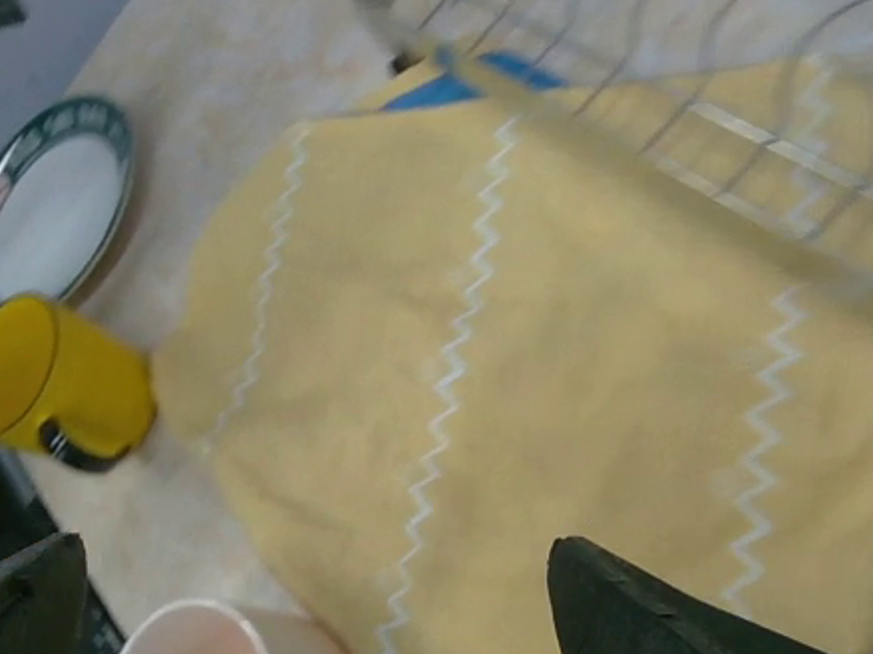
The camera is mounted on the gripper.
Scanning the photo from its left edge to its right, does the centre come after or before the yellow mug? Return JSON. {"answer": "after"}
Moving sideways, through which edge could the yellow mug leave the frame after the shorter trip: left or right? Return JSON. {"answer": "left"}
